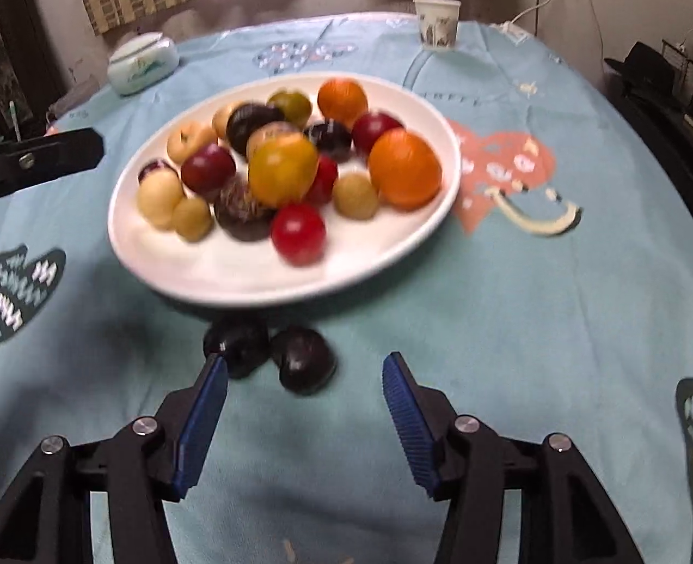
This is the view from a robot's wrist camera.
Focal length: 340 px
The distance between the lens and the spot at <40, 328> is 173 millimeters.
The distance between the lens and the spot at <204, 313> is 179 millimeters.
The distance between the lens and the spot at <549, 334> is 158 millimeters.
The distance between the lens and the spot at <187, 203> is 191 millimeters.
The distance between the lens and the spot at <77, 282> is 197 millimeters.
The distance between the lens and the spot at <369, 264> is 151 millimeters.
